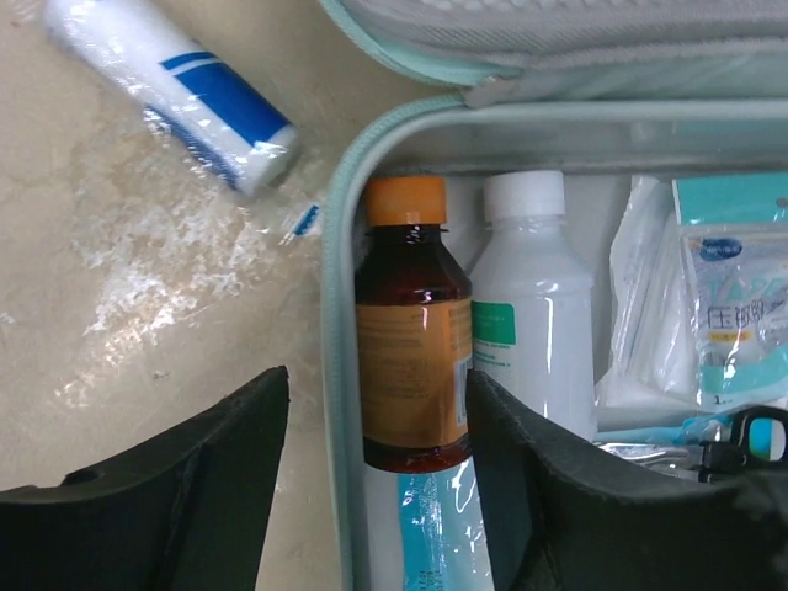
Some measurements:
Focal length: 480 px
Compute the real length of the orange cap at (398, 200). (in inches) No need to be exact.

About 1 inch

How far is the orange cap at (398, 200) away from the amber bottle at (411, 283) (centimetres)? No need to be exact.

About 3 centimetres

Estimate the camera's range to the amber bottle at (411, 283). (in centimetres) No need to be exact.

About 16 centimetres

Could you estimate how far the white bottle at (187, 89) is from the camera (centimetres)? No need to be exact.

About 16 centimetres

